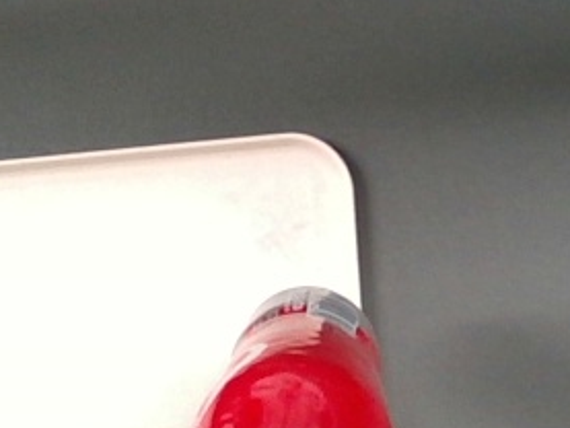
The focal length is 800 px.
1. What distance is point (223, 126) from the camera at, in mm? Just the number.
452
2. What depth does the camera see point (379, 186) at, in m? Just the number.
0.436
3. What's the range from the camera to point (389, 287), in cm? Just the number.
43.2
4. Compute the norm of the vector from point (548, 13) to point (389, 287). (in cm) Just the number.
16.9
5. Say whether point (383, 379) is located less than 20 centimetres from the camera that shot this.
no
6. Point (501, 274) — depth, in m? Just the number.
0.424
